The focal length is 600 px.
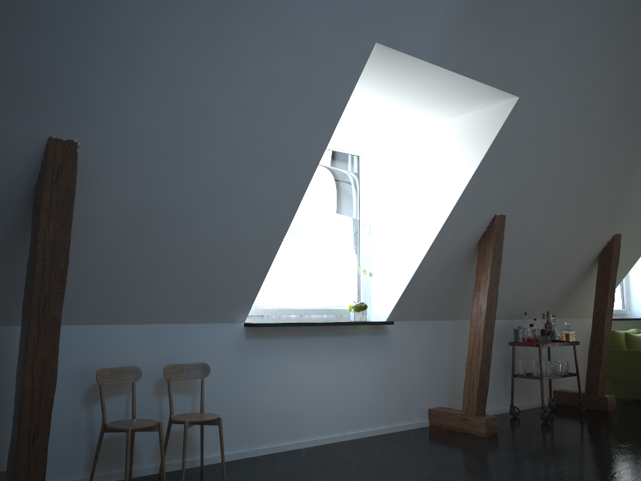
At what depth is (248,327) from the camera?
4392 millimetres

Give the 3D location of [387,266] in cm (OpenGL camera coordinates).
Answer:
(59, -23, -530)

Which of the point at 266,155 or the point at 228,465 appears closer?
the point at 266,155

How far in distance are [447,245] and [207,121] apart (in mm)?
2549

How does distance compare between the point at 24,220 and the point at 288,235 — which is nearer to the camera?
the point at 24,220

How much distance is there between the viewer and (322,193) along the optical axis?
10858 mm

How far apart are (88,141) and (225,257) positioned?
1.22 meters

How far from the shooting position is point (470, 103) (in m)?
4.49

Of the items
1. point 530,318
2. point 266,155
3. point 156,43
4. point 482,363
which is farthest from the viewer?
point 530,318

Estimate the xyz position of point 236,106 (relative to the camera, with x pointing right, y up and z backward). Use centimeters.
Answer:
(-46, 73, -328)

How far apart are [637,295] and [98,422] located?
7562 millimetres

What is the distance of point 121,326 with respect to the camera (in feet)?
12.5

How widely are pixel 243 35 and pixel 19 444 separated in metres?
2.30

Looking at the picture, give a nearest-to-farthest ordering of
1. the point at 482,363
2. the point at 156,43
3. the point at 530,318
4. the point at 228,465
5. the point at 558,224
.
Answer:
the point at 156,43 < the point at 228,465 < the point at 482,363 < the point at 558,224 < the point at 530,318

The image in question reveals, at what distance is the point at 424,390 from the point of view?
216 inches

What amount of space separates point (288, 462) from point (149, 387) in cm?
109

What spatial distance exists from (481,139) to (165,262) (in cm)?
254

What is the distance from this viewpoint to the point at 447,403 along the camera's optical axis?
5.67m

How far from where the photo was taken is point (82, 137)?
9.73ft

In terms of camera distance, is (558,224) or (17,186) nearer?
(17,186)

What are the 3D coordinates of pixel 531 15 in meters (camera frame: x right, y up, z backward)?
(1.39, 1.48, -3.94)

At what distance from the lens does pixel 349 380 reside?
16.2 ft

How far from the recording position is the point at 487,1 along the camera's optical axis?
369 centimetres
